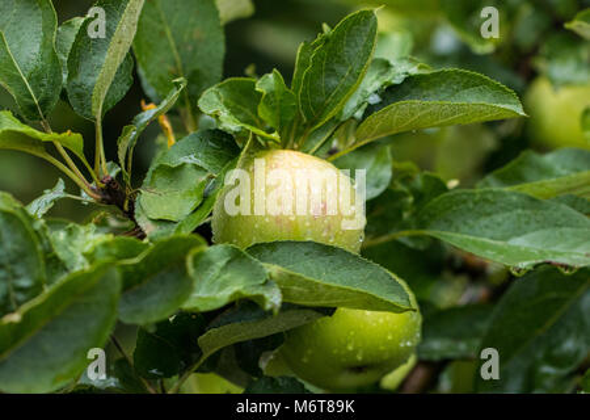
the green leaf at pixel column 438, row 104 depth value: 47.7 centimetres
